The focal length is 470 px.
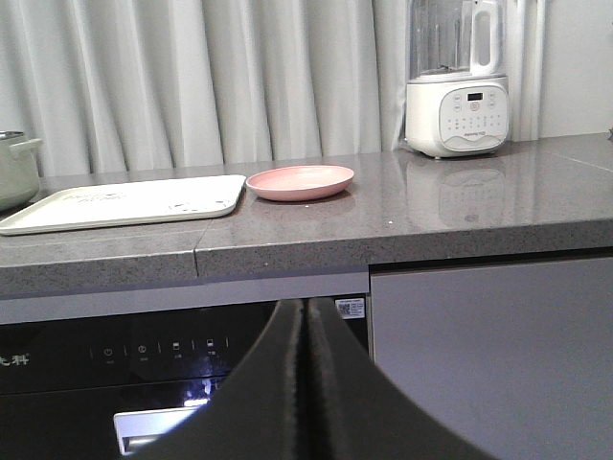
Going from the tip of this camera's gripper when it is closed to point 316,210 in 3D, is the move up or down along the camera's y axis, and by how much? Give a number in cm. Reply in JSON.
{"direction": "up", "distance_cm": 3.9}

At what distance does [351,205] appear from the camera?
0.768 m

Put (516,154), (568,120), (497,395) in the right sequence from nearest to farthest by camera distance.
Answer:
(497,395) → (516,154) → (568,120)

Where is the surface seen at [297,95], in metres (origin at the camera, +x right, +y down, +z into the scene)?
(-0.021, -0.305, 1.201)

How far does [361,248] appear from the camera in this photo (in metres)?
0.626

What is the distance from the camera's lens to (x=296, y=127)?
1229 mm

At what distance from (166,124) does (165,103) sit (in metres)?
0.053

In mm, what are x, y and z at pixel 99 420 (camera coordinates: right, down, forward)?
(-306, 303, 711)

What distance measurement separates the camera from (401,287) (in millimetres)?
655

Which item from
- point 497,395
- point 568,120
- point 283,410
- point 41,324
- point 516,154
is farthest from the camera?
point 568,120

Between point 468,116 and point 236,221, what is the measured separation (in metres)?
0.572

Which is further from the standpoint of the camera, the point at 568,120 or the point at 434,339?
the point at 568,120

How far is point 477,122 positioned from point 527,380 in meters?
0.539

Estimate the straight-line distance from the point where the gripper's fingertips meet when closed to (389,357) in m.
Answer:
0.608

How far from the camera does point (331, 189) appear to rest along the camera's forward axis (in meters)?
0.803

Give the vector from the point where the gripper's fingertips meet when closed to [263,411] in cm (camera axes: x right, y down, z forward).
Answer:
(-0.6, -0.1, -5.0)

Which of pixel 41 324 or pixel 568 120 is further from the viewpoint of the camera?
pixel 568 120

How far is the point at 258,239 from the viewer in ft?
2.120

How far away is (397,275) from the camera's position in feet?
2.126

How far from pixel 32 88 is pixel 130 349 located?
0.852 m

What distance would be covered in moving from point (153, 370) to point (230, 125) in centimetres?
70.8

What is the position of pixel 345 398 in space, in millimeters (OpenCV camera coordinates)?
(6, 28, 74)

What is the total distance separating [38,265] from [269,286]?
0.300 m

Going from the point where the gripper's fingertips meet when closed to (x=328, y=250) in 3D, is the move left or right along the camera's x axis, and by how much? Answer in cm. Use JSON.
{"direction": "right", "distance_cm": 2.9}

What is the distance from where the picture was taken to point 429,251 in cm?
62.8

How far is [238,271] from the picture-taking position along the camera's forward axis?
0.630m

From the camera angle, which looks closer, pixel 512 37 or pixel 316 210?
pixel 316 210
